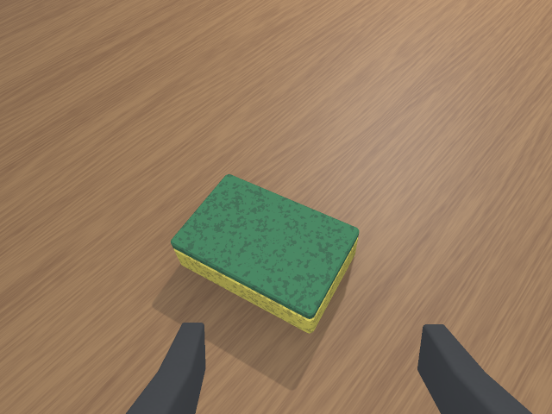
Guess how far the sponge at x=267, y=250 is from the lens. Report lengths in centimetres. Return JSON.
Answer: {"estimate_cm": 23.6}
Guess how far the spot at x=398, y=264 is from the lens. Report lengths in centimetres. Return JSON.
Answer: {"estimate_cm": 25.7}
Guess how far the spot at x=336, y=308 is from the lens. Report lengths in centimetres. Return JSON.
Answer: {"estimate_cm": 24.2}
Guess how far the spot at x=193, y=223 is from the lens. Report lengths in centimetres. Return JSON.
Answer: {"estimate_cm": 25.0}
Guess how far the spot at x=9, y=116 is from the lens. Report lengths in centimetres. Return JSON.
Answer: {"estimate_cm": 36.6}
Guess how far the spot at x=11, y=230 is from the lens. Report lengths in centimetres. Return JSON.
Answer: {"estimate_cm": 29.0}
